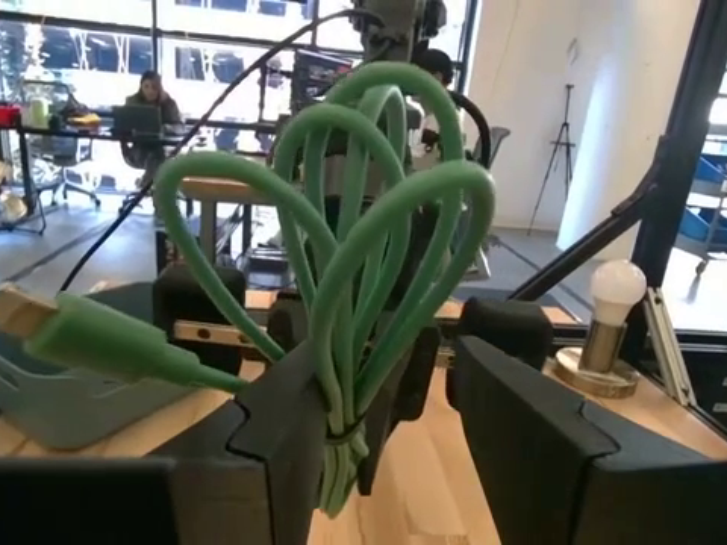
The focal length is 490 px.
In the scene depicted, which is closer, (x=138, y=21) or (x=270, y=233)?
(x=270, y=233)

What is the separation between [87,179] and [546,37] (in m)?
4.150

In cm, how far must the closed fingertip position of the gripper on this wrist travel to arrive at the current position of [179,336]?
16.2

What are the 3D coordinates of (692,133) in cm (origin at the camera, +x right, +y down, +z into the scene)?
(39.6, -16.7, 59.7)

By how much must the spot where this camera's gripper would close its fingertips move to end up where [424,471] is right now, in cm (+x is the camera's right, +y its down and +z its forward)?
(4.6, 15.4, 31.8)

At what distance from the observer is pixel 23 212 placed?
3.410m

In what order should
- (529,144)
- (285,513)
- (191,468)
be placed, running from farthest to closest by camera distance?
(529,144), (285,513), (191,468)

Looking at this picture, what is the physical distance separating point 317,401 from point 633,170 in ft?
15.151

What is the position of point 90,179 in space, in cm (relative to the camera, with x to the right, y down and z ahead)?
(-216.5, -73.7, 381.0)

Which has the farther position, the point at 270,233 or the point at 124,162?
the point at 124,162

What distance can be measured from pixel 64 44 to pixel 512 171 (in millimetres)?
4029

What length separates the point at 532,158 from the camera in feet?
15.681

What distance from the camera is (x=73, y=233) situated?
3.683 m

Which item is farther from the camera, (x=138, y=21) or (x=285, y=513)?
(x=138, y=21)

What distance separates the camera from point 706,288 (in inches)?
150.03

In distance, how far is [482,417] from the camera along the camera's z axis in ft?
0.295

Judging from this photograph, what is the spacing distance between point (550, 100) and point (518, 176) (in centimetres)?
74.4

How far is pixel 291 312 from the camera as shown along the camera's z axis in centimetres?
21.6

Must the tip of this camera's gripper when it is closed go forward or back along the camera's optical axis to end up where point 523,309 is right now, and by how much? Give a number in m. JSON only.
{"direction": "forward", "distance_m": 0.133}

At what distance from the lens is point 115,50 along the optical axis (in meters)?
3.874

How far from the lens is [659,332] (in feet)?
2.076

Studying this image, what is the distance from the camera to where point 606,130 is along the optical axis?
169.49 inches

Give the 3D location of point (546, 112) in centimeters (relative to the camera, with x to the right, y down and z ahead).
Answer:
(172.4, -151.1, 468.3)

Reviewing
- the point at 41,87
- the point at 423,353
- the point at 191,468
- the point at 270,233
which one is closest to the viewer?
the point at 191,468

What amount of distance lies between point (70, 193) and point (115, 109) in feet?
3.456

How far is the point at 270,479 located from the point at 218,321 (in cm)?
19.6

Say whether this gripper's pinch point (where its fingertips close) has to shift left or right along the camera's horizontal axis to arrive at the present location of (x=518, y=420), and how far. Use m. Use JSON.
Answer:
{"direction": "right", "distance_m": 0.017}
